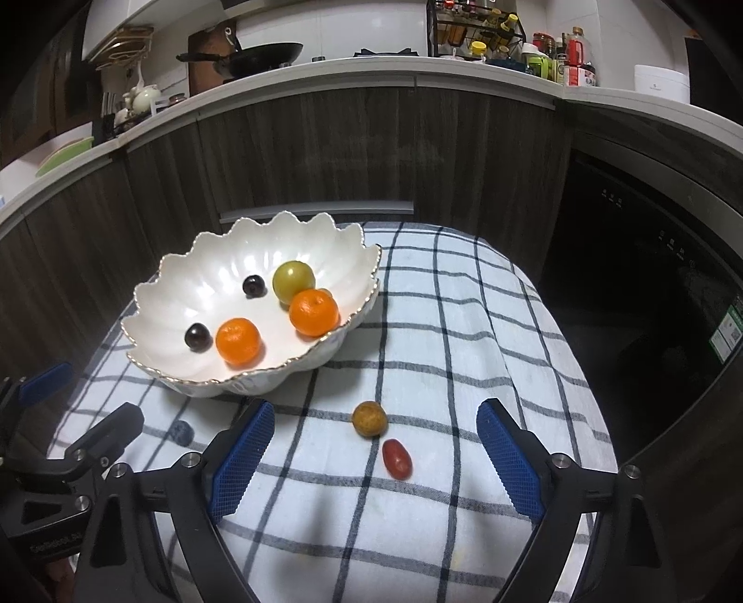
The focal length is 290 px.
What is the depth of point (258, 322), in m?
0.30
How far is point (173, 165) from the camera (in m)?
0.62
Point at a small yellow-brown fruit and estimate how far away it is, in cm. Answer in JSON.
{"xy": [368, 419], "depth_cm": 19.3}
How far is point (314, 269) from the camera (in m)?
0.36
